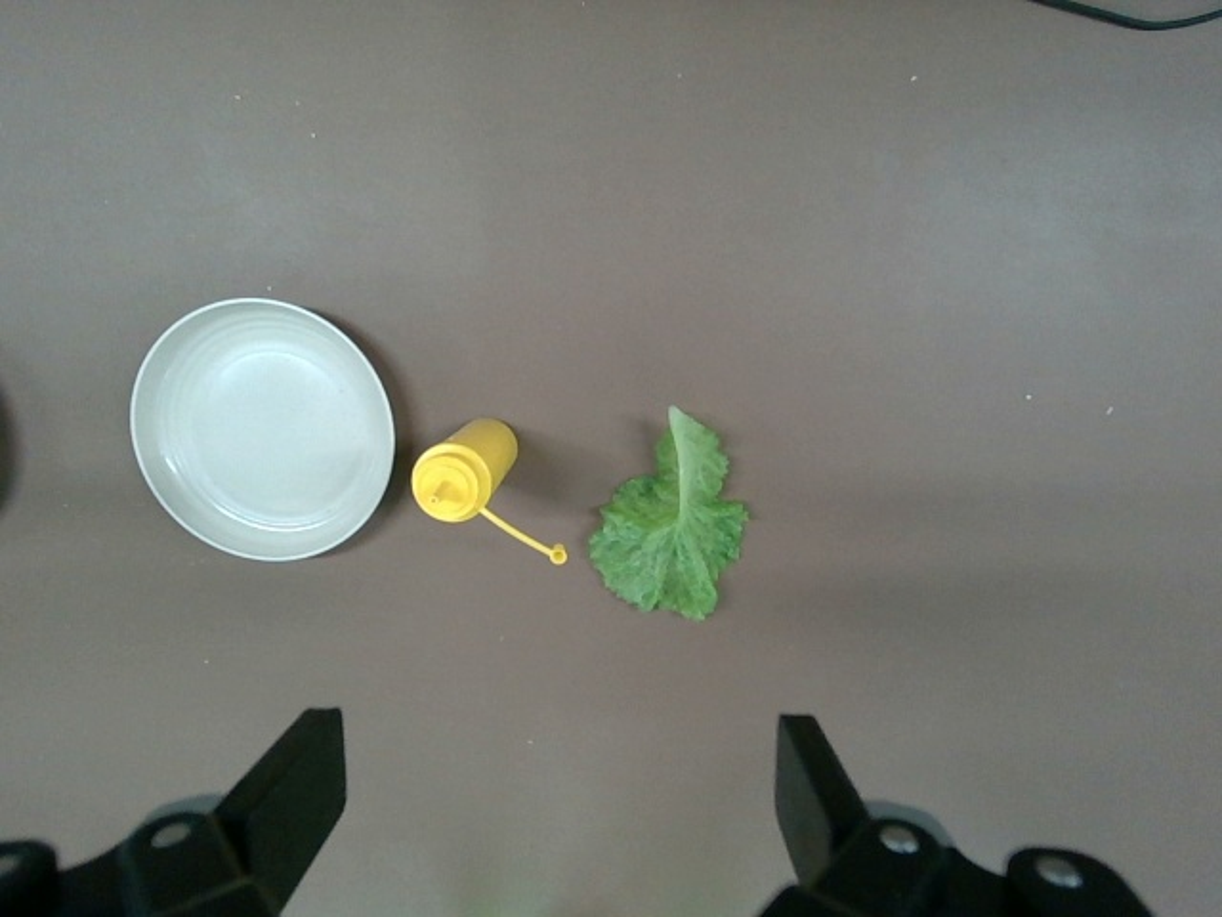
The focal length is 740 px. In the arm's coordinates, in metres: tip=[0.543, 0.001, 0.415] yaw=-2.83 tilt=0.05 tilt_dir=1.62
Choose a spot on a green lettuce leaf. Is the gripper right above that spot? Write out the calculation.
Green lettuce leaf: pixel (663, 545)
Where the gripper would land: (603, 449)
Error right in the image ≈ 0.046 m
Error up in the image ≈ -0.072 m
Image right, in the arm's axes = (cos(yaw), sin(yaw)) = (cos(-2.83), sin(-2.83)) = (-0.952, -0.307)
Image up, in the arm's axes = (-sin(yaw), cos(yaw)) = (0.307, -0.952)
Move = error right * image right + error up * image up = 0.046 * (-0.952, -0.307) + (-0.072) * (0.307, -0.952) = (-0.066, 0.054) m
Target = tip + move = (0.543, 0.001) + (-0.066, 0.054) = (0.477, 0.055) m
Distance to move = sqrt((-0.066)^2 + 0.054^2) = 0.085 m
Lined up (within 0.02 m)? 0.085 >= 0.02, so no
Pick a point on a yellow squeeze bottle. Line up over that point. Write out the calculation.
Yellow squeeze bottle: pixel (461, 472)
Where the gripper would land: (603, 449)
Error right in the image ≈ -0.078 m
Error up in the image ≈ 0.010 m (measured in the arm's xy plane; from this camera angle, the point appears below the landing spot)
Image right, in the arm's axes = (cos(yaw), sin(yaw)) = (cos(-2.83), sin(-2.83)) = (-0.952, -0.307)
Image up, in the arm's axes = (-sin(yaw), cos(yaw)) = (0.307, -0.952)
Move = error right * image right + error up * image up = -0.078 * (-0.952, -0.307) + 0.010 * (0.307, -0.952) = (0.077, 0.014) m
Target = tip + move = (0.543, 0.001) + (0.077, 0.014) = (0.620, 0.015) m
Distance to move = sqrt(0.077^2 + 0.014^2) = 0.078 m
Already lined up (within 0.02 m)? 0.078 >= 0.02, so no
